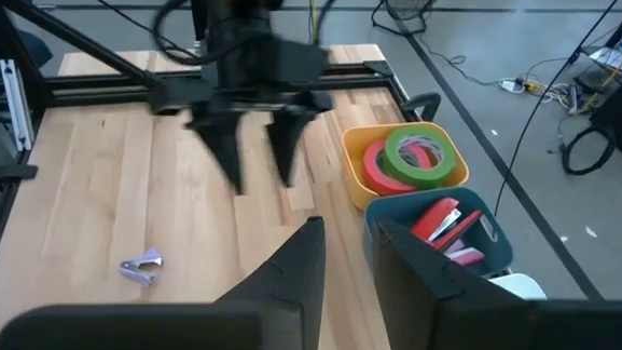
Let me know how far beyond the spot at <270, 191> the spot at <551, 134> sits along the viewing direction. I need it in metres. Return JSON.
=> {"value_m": 1.51}
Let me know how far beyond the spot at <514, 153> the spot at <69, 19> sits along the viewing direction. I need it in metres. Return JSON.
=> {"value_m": 0.39}
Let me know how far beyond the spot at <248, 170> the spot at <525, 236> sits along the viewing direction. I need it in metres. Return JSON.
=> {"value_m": 0.99}
